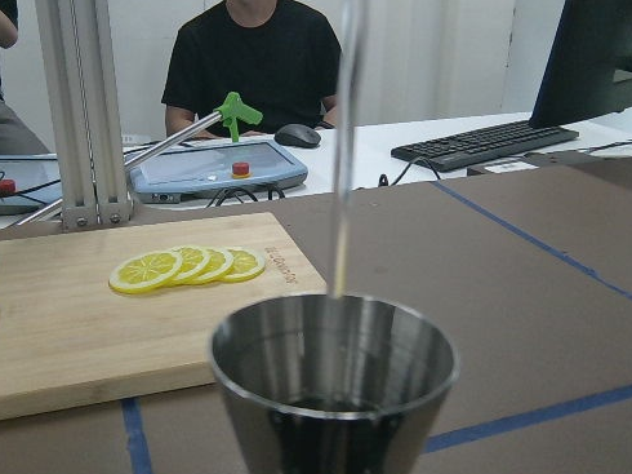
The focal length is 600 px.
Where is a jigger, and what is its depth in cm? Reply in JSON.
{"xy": [335, 385], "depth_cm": 13.9}
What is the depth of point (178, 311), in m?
0.429
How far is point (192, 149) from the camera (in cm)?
115.4
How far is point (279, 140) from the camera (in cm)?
131.4
